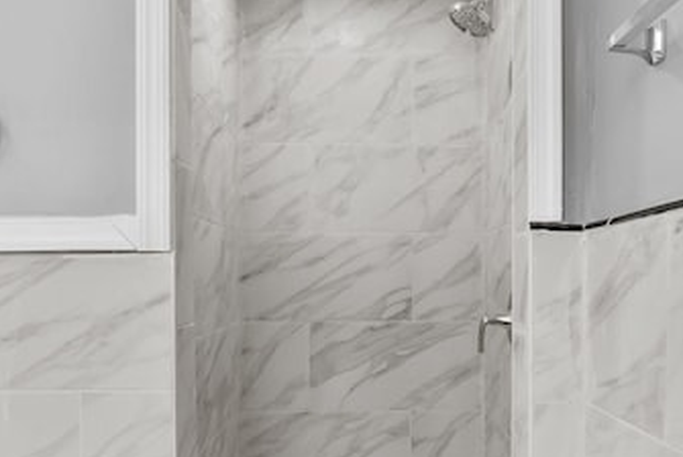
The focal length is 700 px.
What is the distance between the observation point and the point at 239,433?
100 inches

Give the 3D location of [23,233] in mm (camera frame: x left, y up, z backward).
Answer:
(616, -15, -1397)

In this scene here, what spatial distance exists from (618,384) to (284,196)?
67.5 inches

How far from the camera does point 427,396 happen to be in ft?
8.37

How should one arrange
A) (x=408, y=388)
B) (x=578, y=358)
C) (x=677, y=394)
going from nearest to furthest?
(x=677, y=394) < (x=578, y=358) < (x=408, y=388)

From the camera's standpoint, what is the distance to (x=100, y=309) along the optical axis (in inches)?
54.4

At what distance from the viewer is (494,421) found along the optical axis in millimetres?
2295

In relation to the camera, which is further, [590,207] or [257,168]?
[257,168]

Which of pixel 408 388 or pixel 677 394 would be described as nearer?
pixel 677 394

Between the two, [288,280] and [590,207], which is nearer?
[590,207]

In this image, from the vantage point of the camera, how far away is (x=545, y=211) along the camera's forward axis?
133 cm

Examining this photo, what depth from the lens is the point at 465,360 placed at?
2.56 metres

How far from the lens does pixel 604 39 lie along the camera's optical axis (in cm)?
124

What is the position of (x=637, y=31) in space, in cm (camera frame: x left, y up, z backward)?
(-41, 27, -99)

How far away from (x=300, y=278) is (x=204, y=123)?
2.50ft

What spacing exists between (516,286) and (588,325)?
180 mm

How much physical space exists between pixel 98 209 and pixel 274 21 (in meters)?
1.48

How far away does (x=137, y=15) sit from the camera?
142 centimetres

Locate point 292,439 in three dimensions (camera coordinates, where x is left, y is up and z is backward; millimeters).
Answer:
(182, -790, -2559)

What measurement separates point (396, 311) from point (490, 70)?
914mm

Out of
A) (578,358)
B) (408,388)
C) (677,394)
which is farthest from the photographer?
(408,388)

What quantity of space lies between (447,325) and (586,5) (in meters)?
1.47

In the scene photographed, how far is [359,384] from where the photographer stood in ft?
8.43
